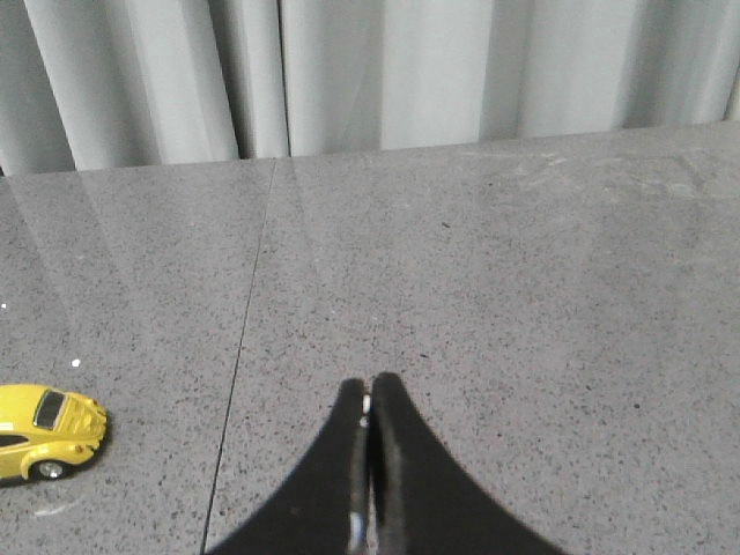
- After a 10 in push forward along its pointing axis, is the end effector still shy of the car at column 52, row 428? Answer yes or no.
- No
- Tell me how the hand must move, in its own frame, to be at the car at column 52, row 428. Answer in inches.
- Left by 6.7 in / down by 4.6 in / forward by 6.1 in
